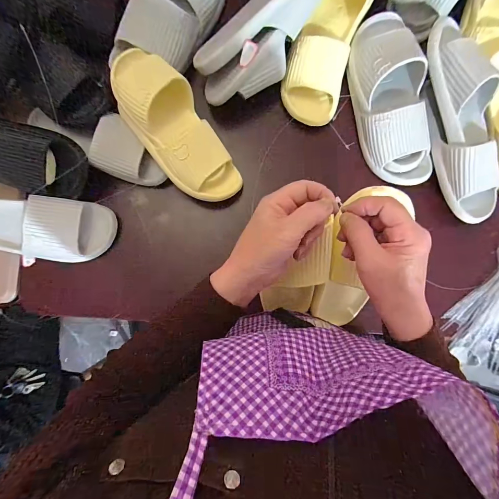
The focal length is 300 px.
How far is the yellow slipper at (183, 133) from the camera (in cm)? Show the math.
Edges: (119, 54), (230, 198)
Real size parallel to the image plane ≈ 29.7 cm
Size in the image = √((230 - 119)² + (198 - 54)²) = 182 px
Distance = focal length · real size / size in the image = 300 · 29.7 / 182 = 49.0 cm
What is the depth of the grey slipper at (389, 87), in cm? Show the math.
Edges: (383, 12), (392, 184)
Real size parallel to the image plane ≈ 28.9 cm
Size in the image = √((392 - 383)² + (184 - 12)²) = 172 px
Distance = focal length · real size / size in the image = 300 · 28.9 / 172 = 50.4 cm
